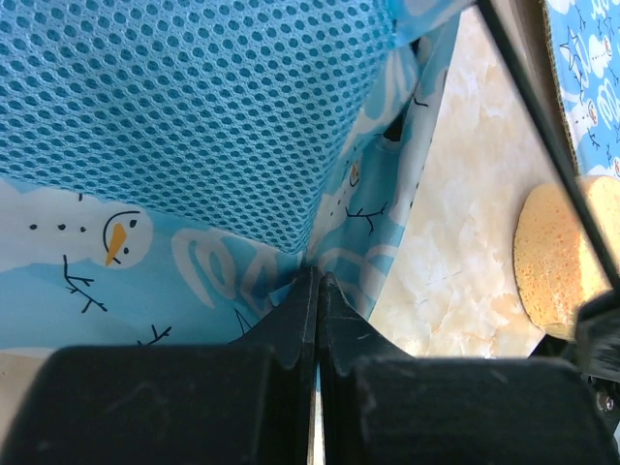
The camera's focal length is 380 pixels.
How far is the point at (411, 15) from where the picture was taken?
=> 9.0 cm
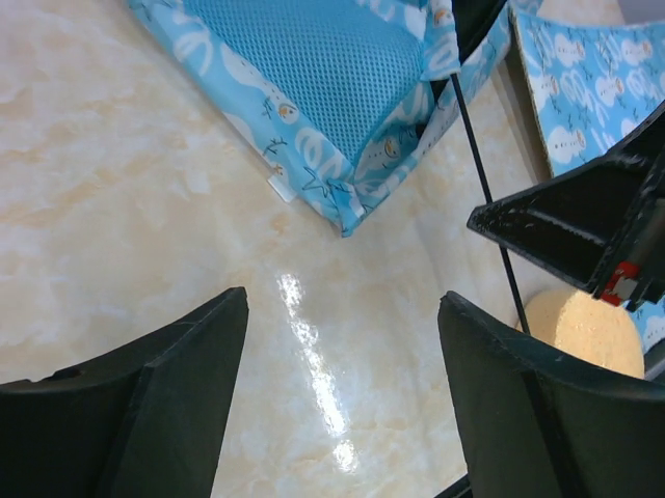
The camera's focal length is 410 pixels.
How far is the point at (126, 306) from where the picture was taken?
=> 21.7 cm
